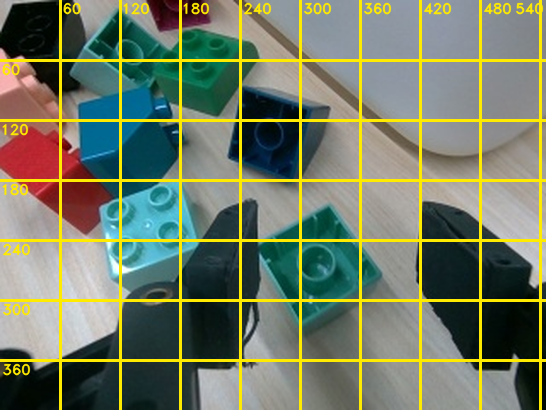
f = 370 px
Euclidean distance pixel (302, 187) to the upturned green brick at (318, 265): 5.6cm
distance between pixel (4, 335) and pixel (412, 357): 14.8cm
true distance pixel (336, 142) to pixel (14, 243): 14.6cm
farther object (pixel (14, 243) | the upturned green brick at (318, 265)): Pixel (14, 243)
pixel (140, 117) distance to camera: 15.0cm
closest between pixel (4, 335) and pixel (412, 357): Pixel (412, 357)
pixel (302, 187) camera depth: 16.2cm
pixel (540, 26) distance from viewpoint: 9.8cm
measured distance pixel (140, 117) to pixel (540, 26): 13.8cm
